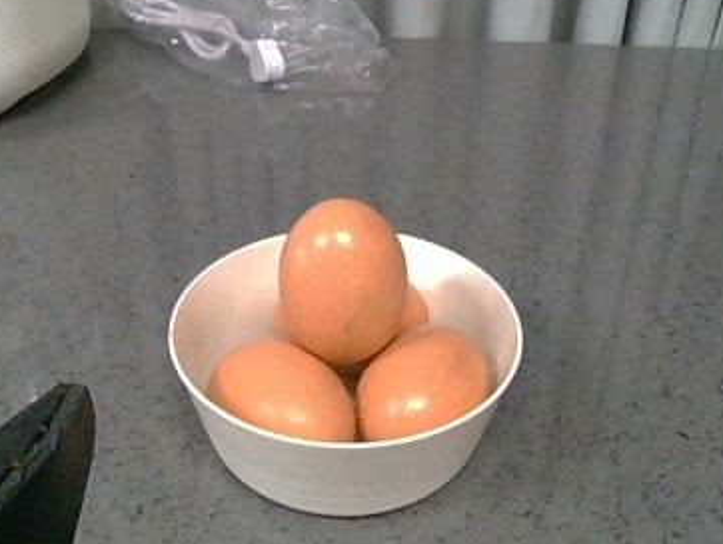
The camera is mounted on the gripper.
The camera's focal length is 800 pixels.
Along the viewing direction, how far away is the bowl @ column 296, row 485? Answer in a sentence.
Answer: I'd say 248 mm.
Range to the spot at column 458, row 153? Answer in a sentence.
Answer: The spot at column 458, row 153 sits about 509 mm away.
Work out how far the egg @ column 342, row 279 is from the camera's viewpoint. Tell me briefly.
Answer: Estimated at 251 mm.
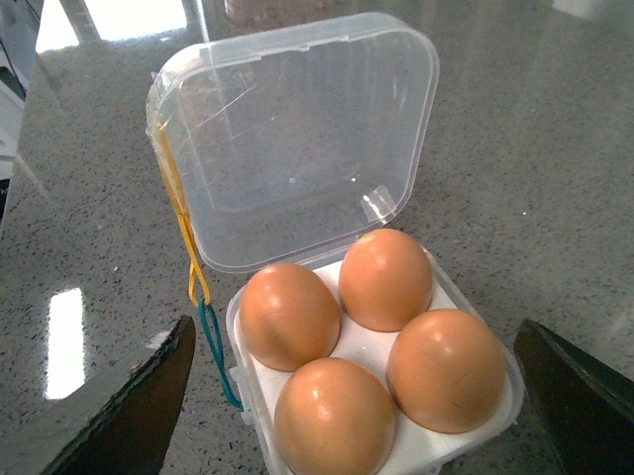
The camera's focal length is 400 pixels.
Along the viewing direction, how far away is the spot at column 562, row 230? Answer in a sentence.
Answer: I'd say 257 mm.
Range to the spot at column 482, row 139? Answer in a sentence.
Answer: The spot at column 482, row 139 sits about 339 mm away.
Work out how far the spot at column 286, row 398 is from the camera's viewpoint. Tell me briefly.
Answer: Estimated at 131 mm.
